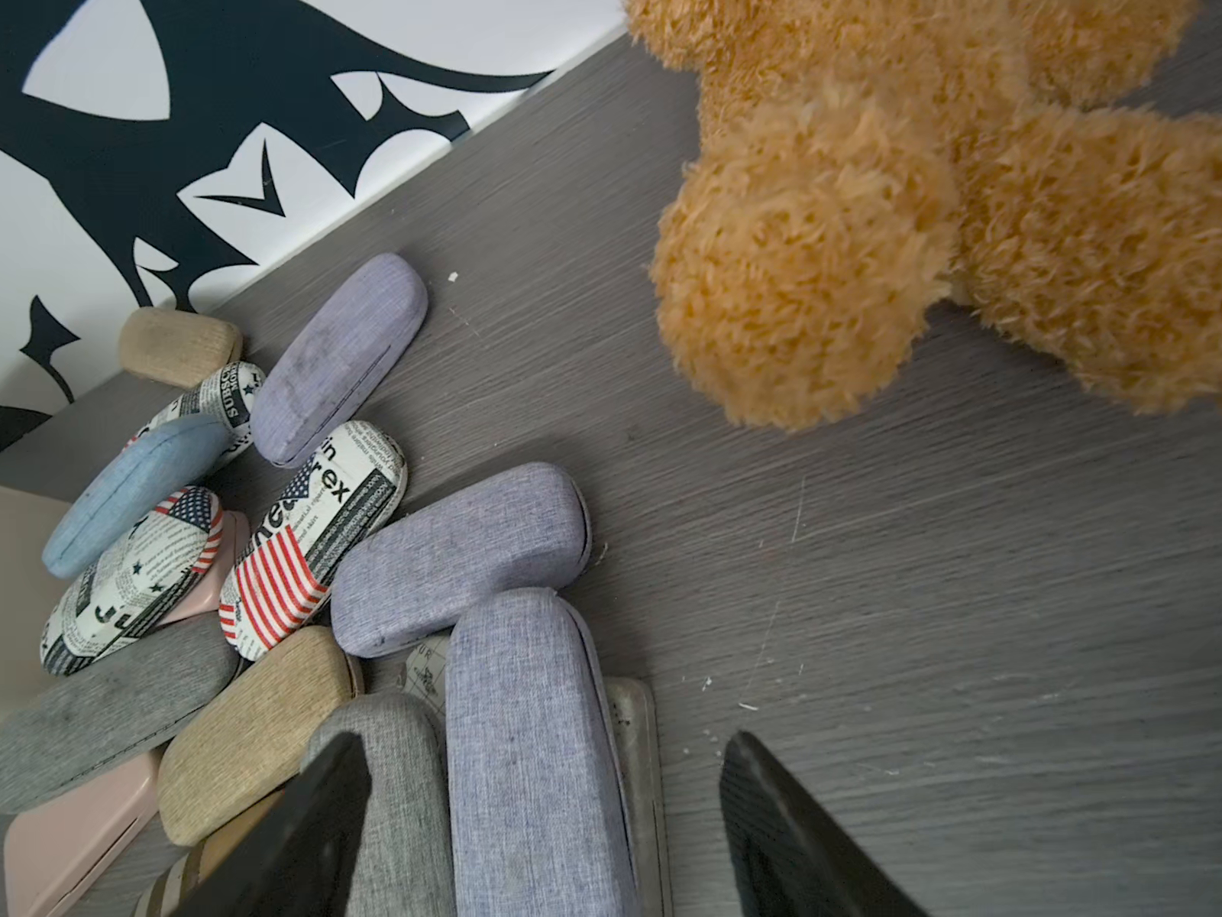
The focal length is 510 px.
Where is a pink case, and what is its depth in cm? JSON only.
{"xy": [204, 597], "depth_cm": 32.5}
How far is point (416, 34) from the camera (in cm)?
35.6
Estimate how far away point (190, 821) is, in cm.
29.4
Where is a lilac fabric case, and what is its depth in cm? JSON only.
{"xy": [351, 341], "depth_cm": 33.2}
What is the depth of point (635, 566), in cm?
25.3
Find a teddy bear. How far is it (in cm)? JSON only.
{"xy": [916, 166], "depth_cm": 10.4}
